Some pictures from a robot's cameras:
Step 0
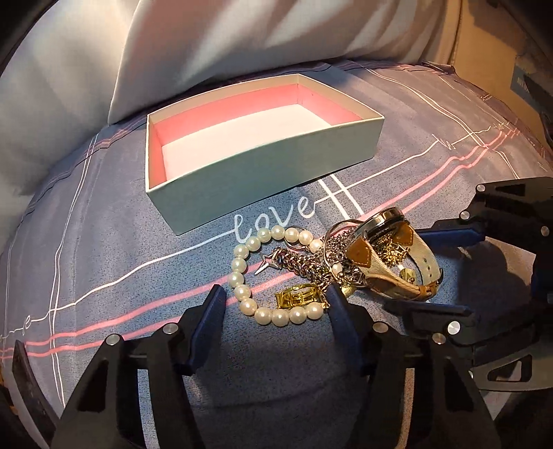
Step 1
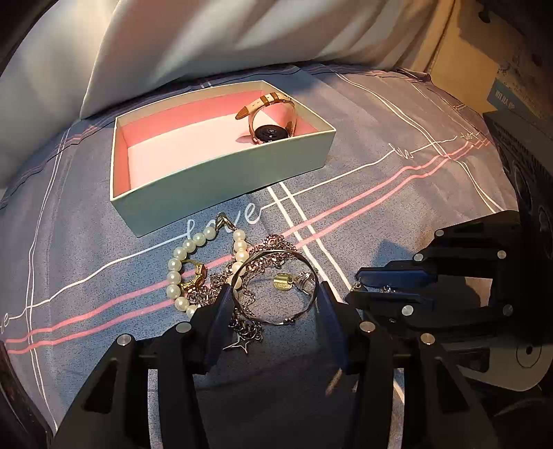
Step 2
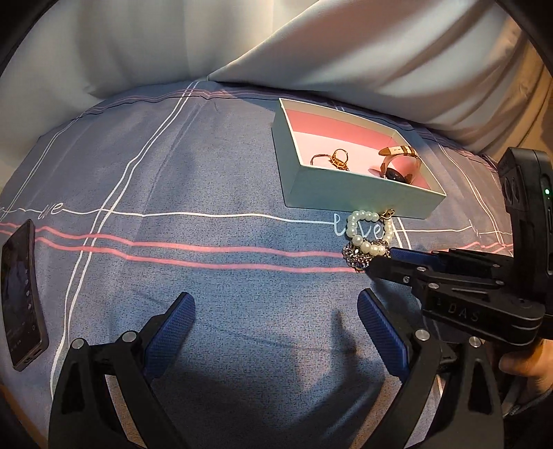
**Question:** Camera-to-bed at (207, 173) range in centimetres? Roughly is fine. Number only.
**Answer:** 20

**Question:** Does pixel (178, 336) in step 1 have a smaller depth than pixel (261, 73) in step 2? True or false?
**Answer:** true

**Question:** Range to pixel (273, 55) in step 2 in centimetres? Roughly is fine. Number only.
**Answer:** 25

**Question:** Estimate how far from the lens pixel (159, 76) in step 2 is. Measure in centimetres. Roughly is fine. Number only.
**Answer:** 33

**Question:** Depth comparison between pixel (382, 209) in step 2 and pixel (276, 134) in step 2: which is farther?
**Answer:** pixel (276, 134) in step 2

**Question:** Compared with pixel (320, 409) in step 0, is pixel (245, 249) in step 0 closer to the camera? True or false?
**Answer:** false

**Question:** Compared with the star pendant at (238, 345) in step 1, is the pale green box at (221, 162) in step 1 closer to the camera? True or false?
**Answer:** false

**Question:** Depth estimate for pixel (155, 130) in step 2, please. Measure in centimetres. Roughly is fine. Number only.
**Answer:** 25

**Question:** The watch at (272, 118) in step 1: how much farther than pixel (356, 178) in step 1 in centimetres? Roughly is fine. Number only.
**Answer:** 5

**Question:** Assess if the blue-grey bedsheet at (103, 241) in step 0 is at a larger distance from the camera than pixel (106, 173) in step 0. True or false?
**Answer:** false

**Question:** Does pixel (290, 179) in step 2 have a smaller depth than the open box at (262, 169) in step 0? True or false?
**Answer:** false

